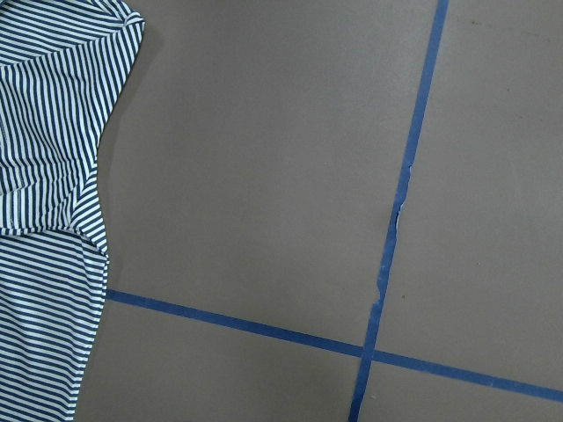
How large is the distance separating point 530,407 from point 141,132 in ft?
1.43

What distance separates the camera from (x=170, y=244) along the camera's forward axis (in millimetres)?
380

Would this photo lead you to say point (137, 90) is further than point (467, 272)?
Yes

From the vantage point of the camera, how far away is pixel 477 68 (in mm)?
380

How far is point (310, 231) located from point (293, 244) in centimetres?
2.0

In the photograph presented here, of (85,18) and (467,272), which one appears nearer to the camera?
(467,272)

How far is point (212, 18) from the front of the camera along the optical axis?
0.39 meters

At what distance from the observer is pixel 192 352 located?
37.3 cm

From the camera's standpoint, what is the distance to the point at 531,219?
0.37 m

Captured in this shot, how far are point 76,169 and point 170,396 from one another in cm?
22.7

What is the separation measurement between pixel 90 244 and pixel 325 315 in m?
0.23

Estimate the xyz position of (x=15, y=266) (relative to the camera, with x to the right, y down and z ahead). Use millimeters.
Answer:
(-250, 53, 379)

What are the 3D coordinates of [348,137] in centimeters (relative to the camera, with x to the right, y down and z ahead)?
(6.2, -6.8, 38.1)

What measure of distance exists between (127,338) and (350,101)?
0.30 metres

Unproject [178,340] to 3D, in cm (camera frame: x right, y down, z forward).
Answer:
(-9.6, 12.1, 37.4)

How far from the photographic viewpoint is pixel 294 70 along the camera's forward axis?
0.39 m

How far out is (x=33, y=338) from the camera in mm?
374

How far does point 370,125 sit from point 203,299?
0.22 meters

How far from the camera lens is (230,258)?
1.238 ft

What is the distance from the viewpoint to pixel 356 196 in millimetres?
377
